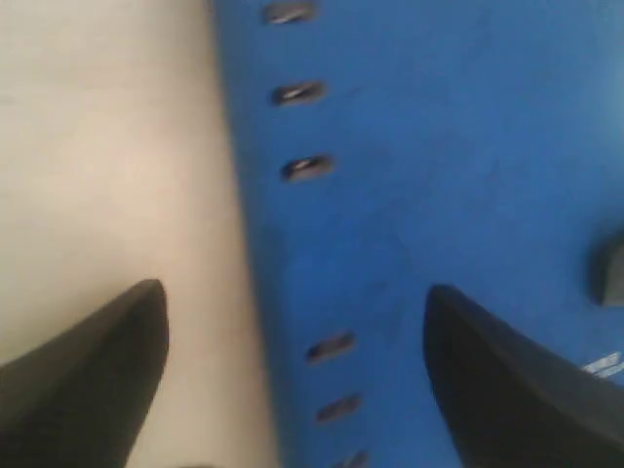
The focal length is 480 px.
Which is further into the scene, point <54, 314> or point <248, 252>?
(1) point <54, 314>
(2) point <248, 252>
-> 2
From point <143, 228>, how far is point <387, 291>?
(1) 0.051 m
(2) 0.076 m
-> 2
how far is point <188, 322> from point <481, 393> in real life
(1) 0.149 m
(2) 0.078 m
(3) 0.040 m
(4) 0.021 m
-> 2
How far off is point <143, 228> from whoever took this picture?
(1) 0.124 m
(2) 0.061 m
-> 1
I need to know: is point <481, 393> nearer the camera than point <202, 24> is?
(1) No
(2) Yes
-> 2
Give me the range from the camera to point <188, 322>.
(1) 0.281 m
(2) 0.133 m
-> 2
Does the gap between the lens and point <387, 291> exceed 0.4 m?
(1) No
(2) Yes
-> 1
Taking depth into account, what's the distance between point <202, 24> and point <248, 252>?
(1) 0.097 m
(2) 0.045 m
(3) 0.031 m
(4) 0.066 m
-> 4
